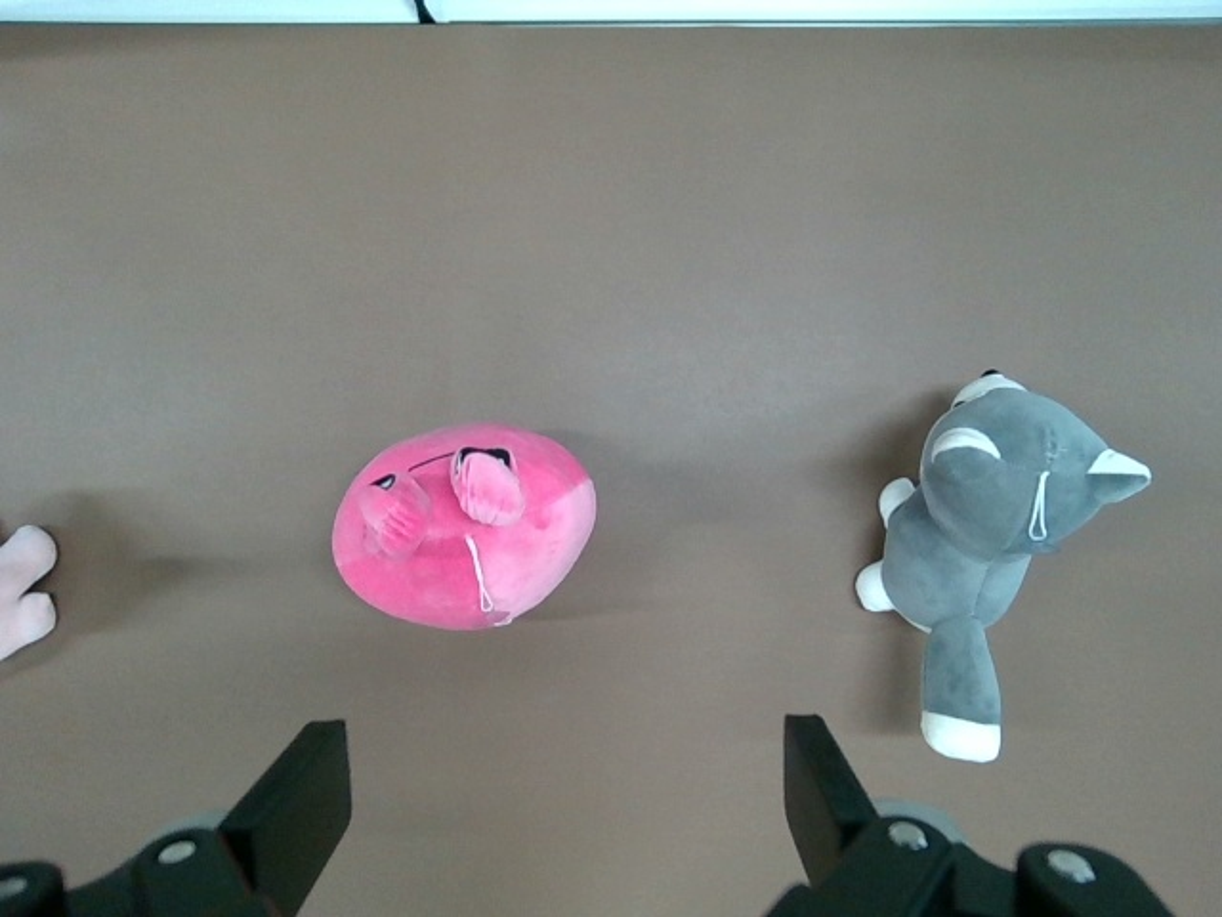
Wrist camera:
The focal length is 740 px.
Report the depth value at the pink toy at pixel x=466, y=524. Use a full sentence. The depth of the pink toy at pixel x=466, y=524 is 460 mm.
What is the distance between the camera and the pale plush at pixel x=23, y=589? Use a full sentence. The camera sees the pale plush at pixel x=23, y=589 at a depth of 586 mm.
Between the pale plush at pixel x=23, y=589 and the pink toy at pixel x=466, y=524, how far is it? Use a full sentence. The vector from the pink toy at pixel x=466, y=524 to the pale plush at pixel x=23, y=589 has a length of 407 mm.
